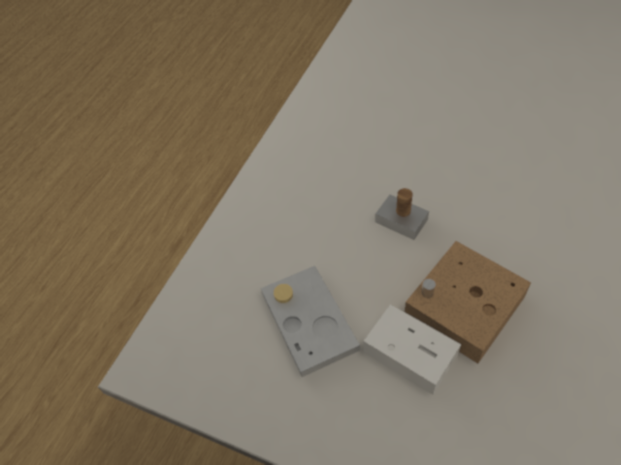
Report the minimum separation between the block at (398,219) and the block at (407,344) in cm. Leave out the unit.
16
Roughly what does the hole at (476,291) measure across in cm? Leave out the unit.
2
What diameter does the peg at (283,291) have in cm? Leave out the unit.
3
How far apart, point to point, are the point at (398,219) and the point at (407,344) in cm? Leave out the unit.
25
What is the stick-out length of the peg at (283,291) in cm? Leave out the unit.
1
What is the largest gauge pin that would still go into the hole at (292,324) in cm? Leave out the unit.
3
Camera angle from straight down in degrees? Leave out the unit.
37
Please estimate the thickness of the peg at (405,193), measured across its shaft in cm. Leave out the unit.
3
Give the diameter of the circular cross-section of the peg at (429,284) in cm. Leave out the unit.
2
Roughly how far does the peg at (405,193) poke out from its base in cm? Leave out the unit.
5
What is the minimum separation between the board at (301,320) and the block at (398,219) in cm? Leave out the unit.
15
